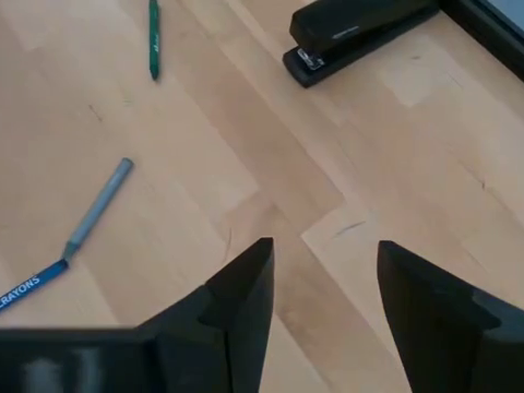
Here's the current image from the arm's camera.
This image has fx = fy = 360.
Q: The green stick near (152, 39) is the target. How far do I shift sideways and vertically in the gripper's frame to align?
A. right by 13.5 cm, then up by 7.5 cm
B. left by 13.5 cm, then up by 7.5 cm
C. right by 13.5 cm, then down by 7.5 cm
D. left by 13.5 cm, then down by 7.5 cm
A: B
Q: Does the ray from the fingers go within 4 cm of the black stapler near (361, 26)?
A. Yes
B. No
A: B
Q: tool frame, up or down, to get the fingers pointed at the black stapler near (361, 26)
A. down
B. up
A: B
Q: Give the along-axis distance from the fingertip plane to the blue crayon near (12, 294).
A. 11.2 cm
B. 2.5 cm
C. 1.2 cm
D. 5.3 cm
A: A
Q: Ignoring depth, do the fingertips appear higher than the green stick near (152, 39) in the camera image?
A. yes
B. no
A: B
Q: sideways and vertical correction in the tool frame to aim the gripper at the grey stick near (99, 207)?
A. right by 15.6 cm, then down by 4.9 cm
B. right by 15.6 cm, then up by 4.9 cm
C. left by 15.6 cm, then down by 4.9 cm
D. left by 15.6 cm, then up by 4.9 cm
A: C
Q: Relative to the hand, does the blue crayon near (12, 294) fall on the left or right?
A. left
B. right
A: A
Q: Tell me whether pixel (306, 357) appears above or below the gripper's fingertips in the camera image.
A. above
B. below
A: B
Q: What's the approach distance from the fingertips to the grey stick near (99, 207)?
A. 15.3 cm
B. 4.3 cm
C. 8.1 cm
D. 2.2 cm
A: A
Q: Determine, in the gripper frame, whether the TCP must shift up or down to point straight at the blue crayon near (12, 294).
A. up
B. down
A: B
